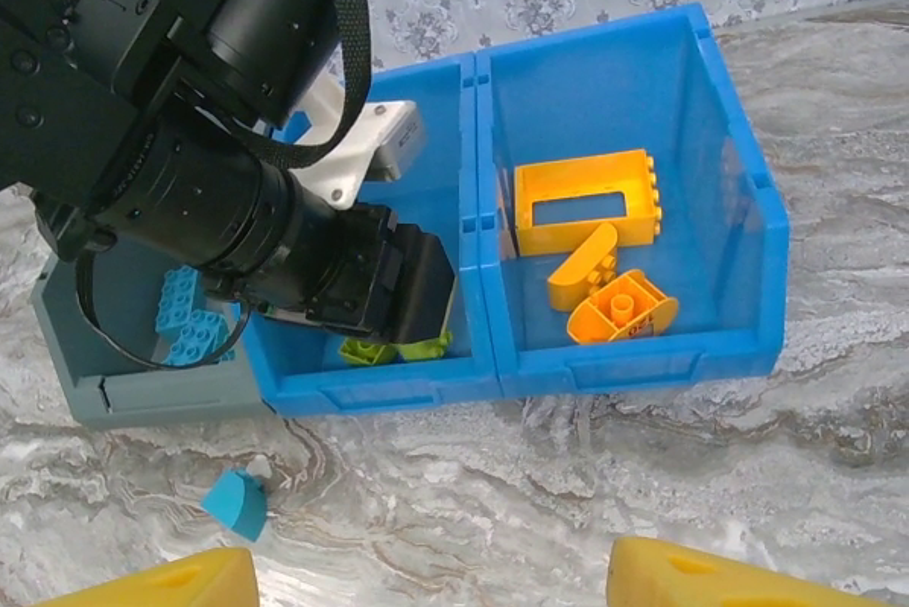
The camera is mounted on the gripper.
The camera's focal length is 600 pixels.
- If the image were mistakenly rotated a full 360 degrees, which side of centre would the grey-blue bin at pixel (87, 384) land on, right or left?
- Left
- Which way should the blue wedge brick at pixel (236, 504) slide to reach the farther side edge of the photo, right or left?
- Right
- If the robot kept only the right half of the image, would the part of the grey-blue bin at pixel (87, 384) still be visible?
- No
